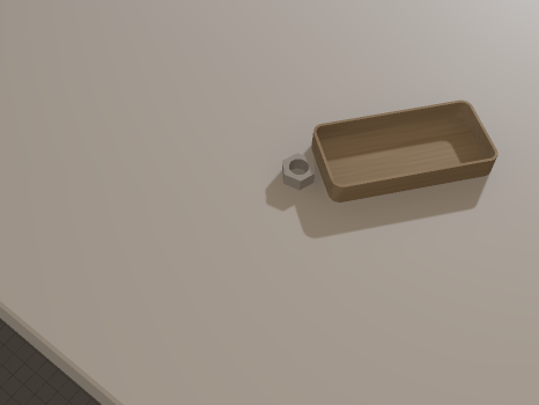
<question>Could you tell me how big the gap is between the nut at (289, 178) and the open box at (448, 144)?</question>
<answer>approx. 0.4cm</answer>
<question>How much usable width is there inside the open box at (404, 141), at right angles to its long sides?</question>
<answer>approx. 4.7cm</answer>
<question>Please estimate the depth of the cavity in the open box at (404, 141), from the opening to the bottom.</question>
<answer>approx. 1.5cm</answer>
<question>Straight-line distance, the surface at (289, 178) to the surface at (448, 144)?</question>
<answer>approx. 11.1cm</answer>
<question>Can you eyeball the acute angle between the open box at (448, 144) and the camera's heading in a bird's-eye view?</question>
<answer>approx. 72°</answer>
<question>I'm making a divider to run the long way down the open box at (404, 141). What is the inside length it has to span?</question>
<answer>approx. 10.5cm</answer>
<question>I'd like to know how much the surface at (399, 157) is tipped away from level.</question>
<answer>approx. 0°</answer>
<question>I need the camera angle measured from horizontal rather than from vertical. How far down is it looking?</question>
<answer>approx. 56°</answer>
